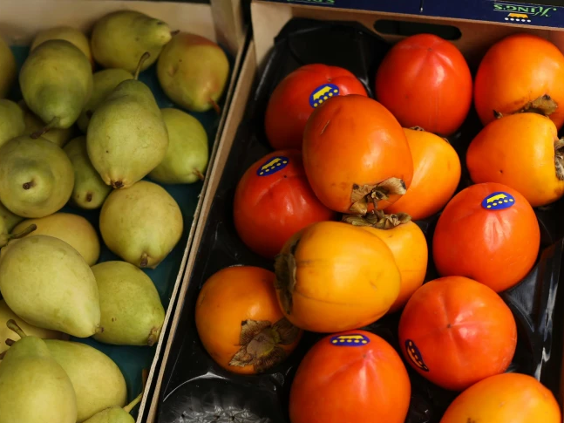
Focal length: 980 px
the green pear @ <126, 135> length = 86 millimeters.
the persimmon calyx @ <263, 344> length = 50 millimeters.
the green pear @ <126, 135> span across = 59 millimeters.
the orange persimmon @ <336, 277> est. width = 75 millimeters.
distance camera to the orange persimmon @ <336, 277> = 580 millimeters.
